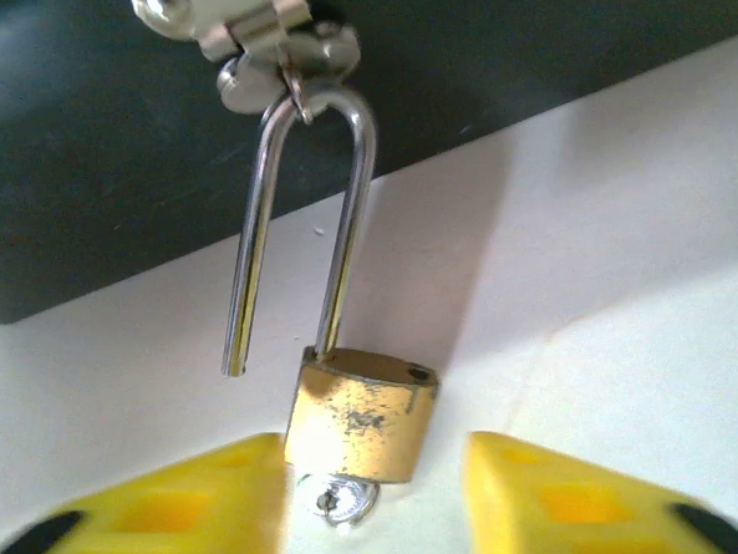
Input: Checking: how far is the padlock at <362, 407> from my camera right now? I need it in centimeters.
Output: roughly 10.1 cm
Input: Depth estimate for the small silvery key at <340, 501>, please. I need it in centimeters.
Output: roughly 11.9 cm
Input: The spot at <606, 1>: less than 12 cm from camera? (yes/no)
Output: yes
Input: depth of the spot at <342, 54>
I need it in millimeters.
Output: roughly 75 mm
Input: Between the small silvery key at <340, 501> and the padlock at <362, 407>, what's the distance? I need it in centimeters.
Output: roughly 3.3 cm
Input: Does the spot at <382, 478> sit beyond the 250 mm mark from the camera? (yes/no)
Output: no
